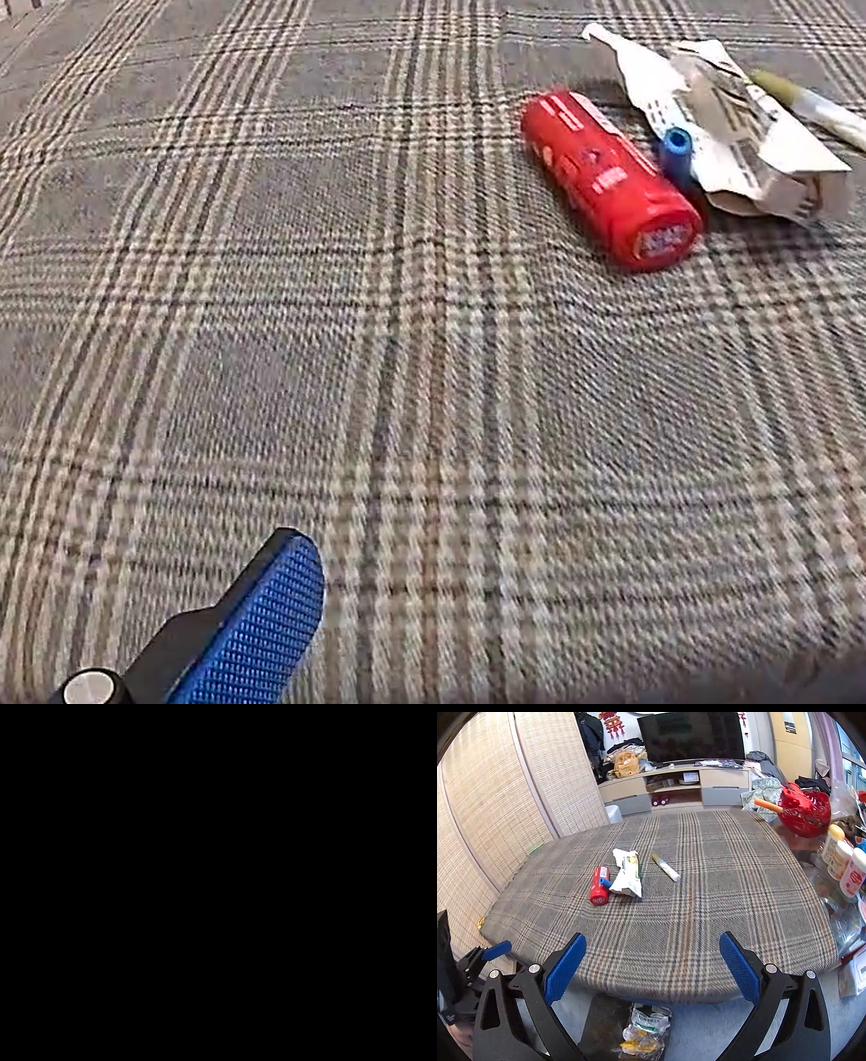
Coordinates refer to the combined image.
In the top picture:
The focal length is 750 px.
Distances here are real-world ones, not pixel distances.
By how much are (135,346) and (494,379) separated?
13.5cm

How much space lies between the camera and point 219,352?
0.255 metres

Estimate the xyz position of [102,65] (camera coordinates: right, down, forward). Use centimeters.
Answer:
(-22.8, -17.8, 43.1)

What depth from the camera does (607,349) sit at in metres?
0.238

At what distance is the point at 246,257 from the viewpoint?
0.940ft

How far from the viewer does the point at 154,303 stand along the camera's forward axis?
276 millimetres

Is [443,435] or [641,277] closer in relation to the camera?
[443,435]

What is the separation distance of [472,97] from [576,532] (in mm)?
230

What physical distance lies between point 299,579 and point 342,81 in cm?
31.3

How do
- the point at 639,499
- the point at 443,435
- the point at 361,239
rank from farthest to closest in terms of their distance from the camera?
the point at 361,239 → the point at 443,435 → the point at 639,499

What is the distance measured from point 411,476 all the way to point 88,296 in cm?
16.4

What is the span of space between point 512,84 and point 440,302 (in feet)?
0.503

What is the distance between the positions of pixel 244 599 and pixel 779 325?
0.205 m

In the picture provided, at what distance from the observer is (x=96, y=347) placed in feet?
0.867

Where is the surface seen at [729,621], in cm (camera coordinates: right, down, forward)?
(7.4, 7.1, 17.3)

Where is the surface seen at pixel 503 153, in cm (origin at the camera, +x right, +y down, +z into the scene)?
(2.8, -8.6, 31.5)

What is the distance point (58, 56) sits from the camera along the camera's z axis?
0.455 meters

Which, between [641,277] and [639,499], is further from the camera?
[641,277]

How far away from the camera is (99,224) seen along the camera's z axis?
31.4 cm

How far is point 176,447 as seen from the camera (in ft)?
0.759

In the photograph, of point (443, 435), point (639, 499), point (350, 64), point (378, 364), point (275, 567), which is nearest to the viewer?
point (275, 567)

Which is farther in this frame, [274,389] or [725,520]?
[274,389]

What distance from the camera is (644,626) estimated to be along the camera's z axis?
17.6 centimetres
